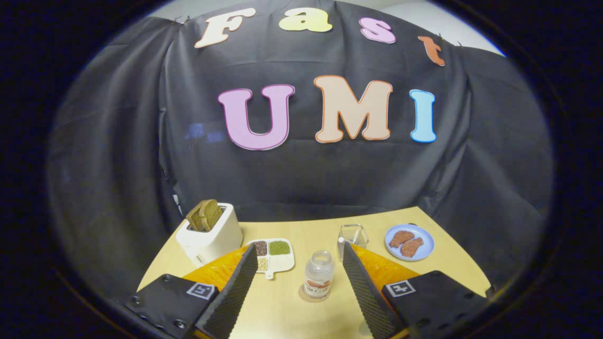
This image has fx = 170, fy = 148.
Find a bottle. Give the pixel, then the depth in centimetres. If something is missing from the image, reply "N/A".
318,274, 26.1cm
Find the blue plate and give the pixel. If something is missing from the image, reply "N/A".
409,243
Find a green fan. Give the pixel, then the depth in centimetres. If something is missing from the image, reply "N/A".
N/A
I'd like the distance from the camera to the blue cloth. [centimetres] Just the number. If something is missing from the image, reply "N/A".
N/A
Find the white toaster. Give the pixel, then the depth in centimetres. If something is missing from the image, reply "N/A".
210,234, 34.8cm
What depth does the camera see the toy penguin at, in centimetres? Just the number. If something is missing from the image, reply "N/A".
N/A
